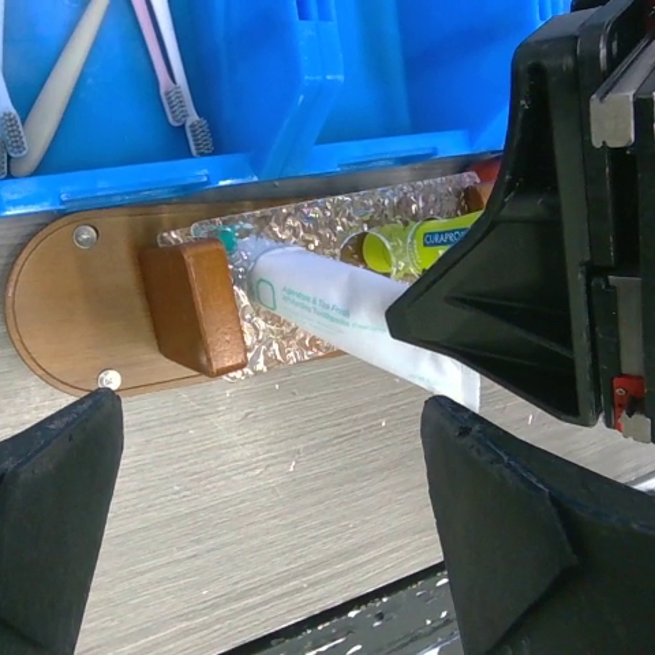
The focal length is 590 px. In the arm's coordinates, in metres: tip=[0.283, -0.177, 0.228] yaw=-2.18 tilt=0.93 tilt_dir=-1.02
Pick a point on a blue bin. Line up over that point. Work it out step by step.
Blue bin: pixel (362, 105)
Going straight down, the gripper lands at: (109, 349)
Error right in the image ≈ 0.173 m
Error up in the image ≈ 0.159 m
Image right, in the arm's axes = (cos(yaw), sin(yaw)) = (cos(-2.18), sin(-2.18)) = (-0.572, -0.820)
Image up, in the arm's axes = (-sin(yaw), cos(yaw)) = (0.820, -0.572)
Move = error right · image right + error up · image up = 0.173 · (-0.572, -0.820) + 0.159 · (0.820, -0.572) = (0.031, -0.233) m
New position = tip + move = (0.283, -0.177) + (0.031, -0.233) = (0.314, -0.410) m
Distance to move = √(0.031² + (-0.233)²) = 0.235 m
Already lined up (within 0.02 m)? 0.235 ≥ 0.02, so no
